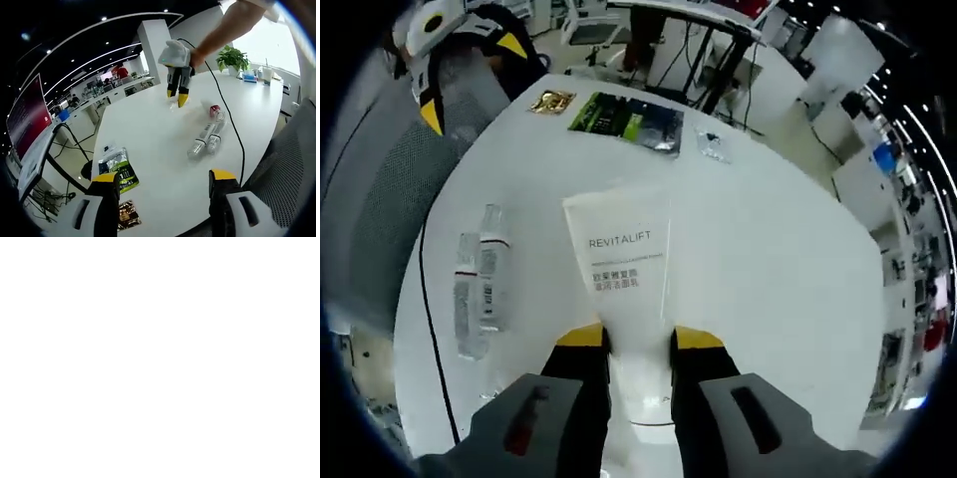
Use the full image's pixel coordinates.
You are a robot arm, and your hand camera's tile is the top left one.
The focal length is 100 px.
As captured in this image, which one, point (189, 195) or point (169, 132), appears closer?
point (189, 195)

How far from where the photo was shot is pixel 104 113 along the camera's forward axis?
739mm

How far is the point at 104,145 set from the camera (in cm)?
35.2

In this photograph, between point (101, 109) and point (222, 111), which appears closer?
point (222, 111)

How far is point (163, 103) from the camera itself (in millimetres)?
548

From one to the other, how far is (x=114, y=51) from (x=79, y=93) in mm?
2882

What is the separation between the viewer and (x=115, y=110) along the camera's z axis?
706mm

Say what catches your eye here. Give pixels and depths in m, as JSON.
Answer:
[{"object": "small red-capped jar", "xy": [215, 110], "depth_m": 0.327}]

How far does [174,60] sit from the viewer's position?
23.3 cm

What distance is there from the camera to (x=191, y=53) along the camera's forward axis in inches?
10.11

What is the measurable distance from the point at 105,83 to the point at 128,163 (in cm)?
478.5

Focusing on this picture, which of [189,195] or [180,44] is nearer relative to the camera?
[189,195]

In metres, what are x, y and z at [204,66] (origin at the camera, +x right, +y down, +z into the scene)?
(1.205, -1.654, 2.493)

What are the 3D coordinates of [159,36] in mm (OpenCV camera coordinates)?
(-80, -2354, 2043)

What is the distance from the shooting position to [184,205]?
0.137 meters

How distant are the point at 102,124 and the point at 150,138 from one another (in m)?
0.393

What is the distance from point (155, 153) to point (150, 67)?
3092 millimetres

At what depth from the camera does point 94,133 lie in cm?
226.9
